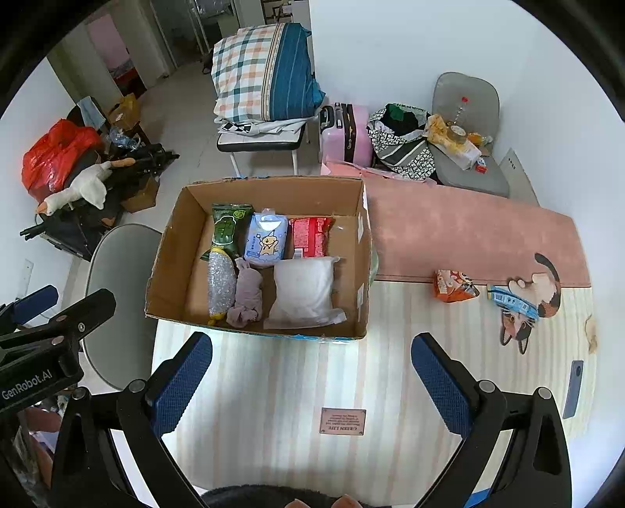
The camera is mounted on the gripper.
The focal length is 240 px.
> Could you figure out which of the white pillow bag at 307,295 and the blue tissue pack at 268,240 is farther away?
The blue tissue pack lies farther out.
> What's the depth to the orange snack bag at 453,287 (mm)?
Roughly 349 mm.
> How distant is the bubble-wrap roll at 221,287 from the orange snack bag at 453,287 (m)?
Roughly 0.388 m in a straight line.
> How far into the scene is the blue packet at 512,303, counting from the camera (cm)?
35.5 cm, roughly.
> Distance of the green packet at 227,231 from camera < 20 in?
yes
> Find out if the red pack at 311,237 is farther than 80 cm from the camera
no
